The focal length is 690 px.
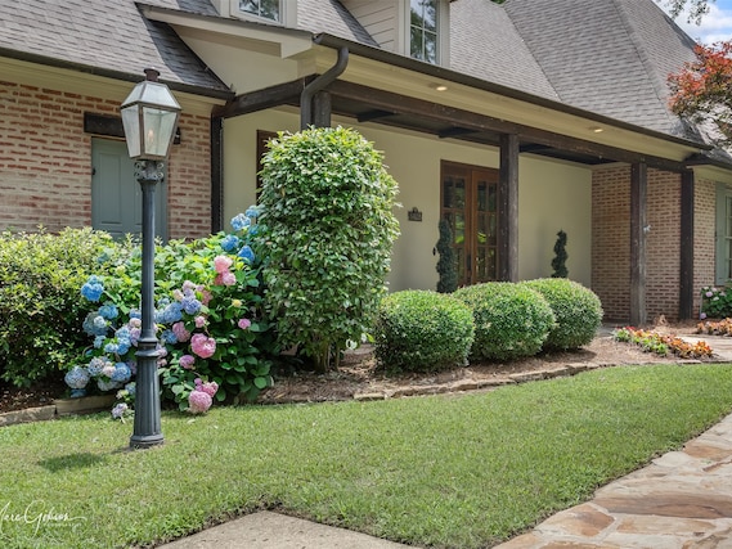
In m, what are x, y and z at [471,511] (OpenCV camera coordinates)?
(0.47, 1.05, 3.05)

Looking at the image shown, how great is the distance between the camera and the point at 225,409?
5126 millimetres

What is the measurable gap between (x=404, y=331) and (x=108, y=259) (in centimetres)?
261

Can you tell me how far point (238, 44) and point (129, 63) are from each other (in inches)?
47.8

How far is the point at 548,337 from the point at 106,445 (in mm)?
4796

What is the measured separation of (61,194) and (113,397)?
2.75 meters

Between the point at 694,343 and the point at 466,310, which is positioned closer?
the point at 466,310

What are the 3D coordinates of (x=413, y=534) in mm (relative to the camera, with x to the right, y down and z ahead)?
(197, 1075, 2843)

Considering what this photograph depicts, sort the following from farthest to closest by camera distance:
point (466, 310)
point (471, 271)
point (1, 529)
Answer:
point (471, 271)
point (466, 310)
point (1, 529)

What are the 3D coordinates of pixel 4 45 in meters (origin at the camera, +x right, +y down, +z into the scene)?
(-3.24, -2.05, 6.18)

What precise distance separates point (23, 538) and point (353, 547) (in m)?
1.33

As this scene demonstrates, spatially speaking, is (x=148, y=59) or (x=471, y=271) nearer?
(x=148, y=59)

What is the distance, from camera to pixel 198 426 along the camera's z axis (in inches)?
181

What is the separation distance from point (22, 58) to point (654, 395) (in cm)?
622

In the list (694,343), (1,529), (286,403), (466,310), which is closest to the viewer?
(1,529)

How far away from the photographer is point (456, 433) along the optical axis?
433cm

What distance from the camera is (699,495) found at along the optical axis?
3.44 m

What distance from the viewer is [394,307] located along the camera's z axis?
20.7ft

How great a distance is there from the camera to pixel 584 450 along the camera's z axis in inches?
157

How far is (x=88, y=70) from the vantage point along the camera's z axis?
21.8ft

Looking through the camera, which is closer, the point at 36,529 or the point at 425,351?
the point at 36,529

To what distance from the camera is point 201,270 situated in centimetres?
557

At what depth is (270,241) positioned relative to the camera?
5840mm
